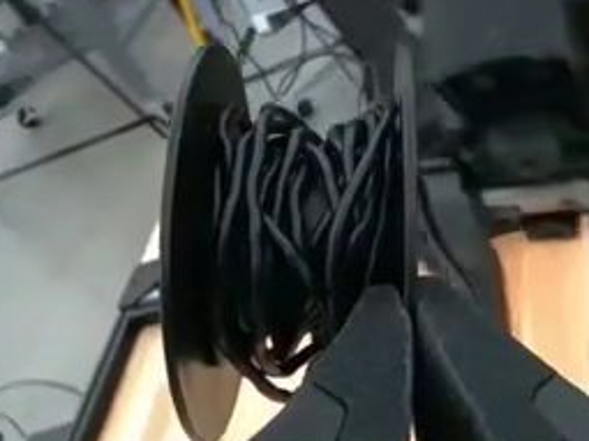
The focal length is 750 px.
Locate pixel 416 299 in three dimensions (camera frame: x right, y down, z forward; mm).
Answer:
(16, 10, 99)

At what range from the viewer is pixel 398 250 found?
118 mm

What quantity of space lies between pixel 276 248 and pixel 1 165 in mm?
3799

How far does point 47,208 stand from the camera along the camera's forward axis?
3058 mm

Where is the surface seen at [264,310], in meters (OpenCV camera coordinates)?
(-0.005, 0.015, 0.128)

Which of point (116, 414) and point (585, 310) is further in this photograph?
point (116, 414)

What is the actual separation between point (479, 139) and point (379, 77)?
302mm

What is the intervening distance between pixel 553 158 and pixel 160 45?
3218 millimetres

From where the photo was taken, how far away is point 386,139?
0.123 meters

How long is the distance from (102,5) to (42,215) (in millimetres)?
918

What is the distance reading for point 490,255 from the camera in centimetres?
25.8

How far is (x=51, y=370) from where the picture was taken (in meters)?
2.241

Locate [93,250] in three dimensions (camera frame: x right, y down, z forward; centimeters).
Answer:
(-68.9, 10.1, 263.9)

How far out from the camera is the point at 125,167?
116.79 inches

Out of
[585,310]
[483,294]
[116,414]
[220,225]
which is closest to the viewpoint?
[220,225]

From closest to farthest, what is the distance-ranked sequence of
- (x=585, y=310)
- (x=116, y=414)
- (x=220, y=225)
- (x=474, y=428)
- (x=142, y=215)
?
(x=474, y=428) → (x=220, y=225) → (x=585, y=310) → (x=116, y=414) → (x=142, y=215)

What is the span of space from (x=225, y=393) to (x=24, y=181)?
3.457m

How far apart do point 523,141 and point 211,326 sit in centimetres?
16.3

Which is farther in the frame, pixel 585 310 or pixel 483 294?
pixel 585 310

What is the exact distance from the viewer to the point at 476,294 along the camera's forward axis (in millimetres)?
256

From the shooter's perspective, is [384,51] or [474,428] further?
[384,51]

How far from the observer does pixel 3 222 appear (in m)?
3.183

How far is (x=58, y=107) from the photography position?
3864 mm
